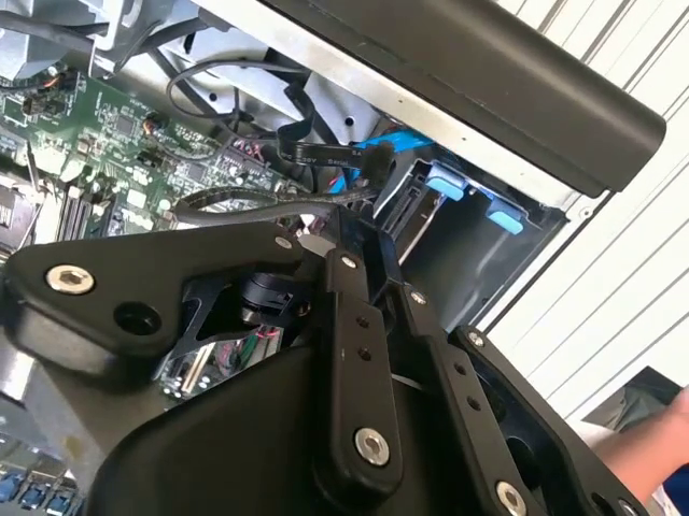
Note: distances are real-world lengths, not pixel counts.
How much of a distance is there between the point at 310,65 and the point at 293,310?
9.1 cm

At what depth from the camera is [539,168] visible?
0.17 metres

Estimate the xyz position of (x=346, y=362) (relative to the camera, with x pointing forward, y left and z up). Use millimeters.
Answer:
(79, -1, -20)

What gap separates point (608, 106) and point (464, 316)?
115 mm

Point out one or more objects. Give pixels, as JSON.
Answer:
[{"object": "black wire", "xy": [322, 153]}]

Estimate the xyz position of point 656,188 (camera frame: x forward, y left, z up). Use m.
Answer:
(0.335, -0.248, 0.054)

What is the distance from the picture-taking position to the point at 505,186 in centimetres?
18.0

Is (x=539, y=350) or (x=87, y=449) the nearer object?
(x=87, y=449)

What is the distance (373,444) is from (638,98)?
346 millimetres

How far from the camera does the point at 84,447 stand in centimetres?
6.1

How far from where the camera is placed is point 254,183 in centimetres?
33.1

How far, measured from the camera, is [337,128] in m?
0.23

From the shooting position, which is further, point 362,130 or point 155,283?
point 362,130

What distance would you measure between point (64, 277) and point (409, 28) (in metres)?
0.13

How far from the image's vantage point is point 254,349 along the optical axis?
35.8 centimetres

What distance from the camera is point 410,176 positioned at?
0.19m

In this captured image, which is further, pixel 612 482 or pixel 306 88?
pixel 306 88

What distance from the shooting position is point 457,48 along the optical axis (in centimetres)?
14.6
